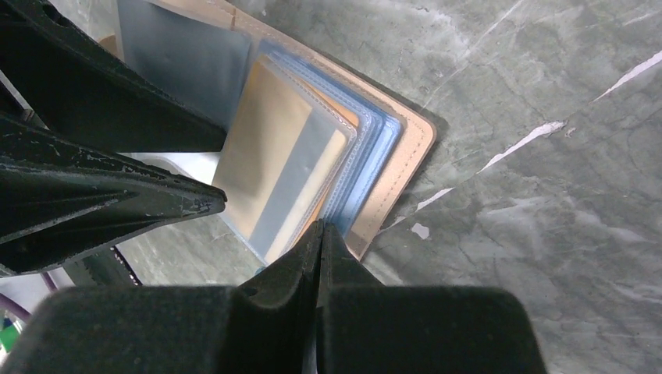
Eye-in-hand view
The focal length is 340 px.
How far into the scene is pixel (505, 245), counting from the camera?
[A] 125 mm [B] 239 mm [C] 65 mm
A
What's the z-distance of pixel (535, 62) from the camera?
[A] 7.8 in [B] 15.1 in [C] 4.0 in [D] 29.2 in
C
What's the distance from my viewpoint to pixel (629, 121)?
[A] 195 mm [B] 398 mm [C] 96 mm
C
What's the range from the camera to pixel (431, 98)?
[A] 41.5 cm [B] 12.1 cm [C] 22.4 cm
B
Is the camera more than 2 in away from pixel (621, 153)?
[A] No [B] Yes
B
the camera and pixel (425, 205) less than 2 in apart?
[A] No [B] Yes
A
